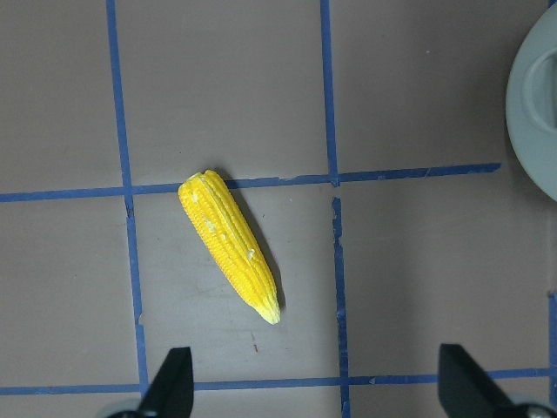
(1) By how much does the camera's distance to pixel 419,304 exceed its distance to pixel 177,353? Round it. Say it as you would aloud.
Solution: thirteen inches
(2) How far off is pixel 419,304 from pixel 14,129? Round it. Say it as you would aloud.
Solution: twenty inches
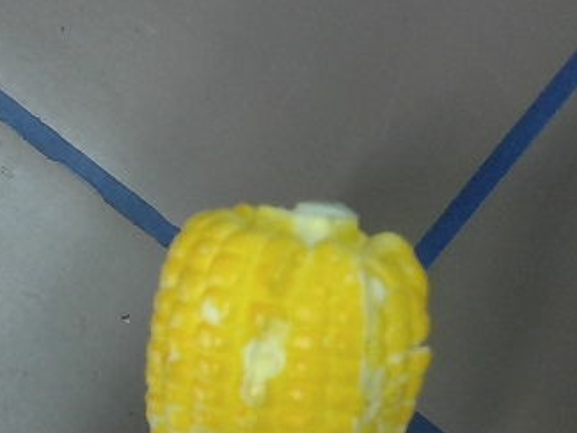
(3) How far off is pixel 20,396 from pixel 173,167? Round it. Say it as you would aloud.
Solution: five inches
